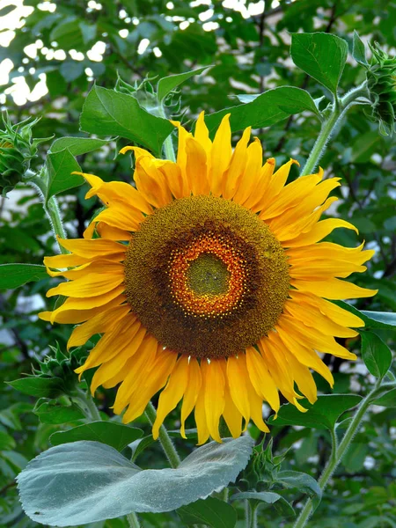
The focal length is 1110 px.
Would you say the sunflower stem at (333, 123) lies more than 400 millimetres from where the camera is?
Yes.
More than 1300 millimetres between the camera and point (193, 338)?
No.
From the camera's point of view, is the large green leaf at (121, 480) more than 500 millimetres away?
Yes.
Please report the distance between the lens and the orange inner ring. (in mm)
706
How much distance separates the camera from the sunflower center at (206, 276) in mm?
714
